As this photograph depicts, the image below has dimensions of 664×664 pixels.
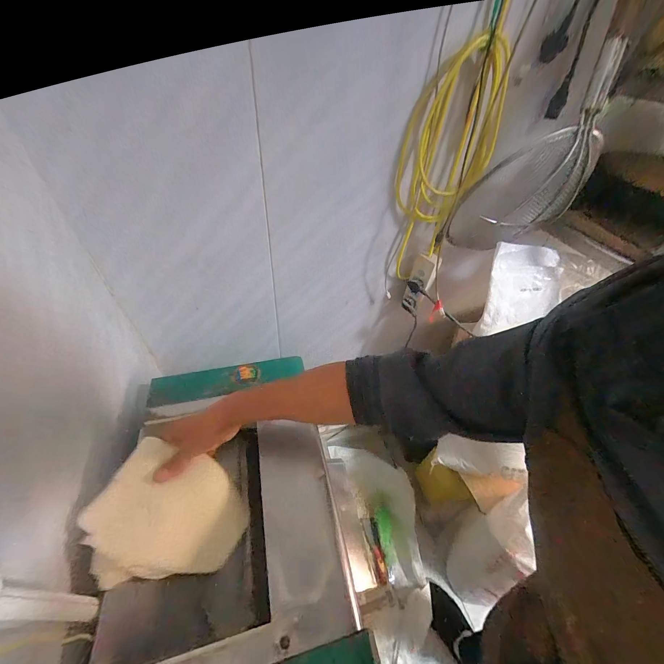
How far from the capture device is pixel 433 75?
46.7 centimetres

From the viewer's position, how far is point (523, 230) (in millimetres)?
619

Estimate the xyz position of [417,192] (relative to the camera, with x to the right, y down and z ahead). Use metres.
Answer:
(0.180, -0.293, 0.599)

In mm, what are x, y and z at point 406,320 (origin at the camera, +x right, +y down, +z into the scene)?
(233, -37, 895)

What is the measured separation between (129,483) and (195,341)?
0.377m

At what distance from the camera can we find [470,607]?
973 millimetres

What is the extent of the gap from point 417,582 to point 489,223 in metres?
1.213

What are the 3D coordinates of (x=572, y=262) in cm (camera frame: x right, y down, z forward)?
(62.8, -18.1, 74.3)

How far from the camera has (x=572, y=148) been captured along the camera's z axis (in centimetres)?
48.7

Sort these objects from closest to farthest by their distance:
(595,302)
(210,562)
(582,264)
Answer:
1. (595,302)
2. (210,562)
3. (582,264)

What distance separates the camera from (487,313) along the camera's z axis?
0.653 m

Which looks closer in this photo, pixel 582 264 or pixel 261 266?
pixel 261 266

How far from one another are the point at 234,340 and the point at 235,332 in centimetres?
2.5

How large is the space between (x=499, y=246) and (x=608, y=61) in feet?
0.966

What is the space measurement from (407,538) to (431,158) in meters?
1.269

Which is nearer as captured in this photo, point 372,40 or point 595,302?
point 595,302

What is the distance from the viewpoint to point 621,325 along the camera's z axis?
232mm

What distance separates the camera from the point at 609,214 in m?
0.725

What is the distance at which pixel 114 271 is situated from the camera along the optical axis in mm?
530

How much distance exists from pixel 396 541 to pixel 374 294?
3.196 ft

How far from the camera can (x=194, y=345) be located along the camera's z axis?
72.0 centimetres

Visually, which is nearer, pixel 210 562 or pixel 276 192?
pixel 210 562

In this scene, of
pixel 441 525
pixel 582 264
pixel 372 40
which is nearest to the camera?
pixel 372 40
